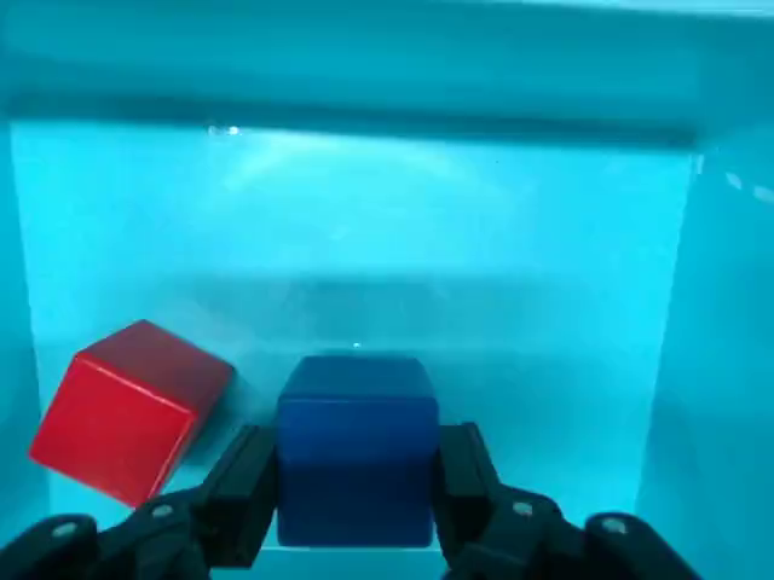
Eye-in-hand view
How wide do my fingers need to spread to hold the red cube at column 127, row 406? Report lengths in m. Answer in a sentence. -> My estimate is 0.050 metres.
